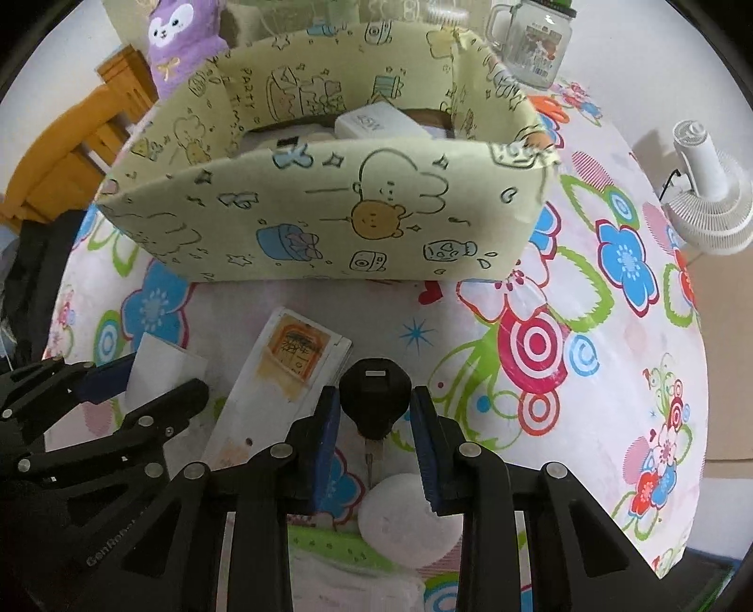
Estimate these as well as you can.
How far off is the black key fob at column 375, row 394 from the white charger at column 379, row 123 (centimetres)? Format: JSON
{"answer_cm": 16.7}

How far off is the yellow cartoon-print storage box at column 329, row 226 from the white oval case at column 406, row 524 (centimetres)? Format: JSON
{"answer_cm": 13.8}

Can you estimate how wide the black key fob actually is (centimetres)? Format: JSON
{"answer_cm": 3.2}

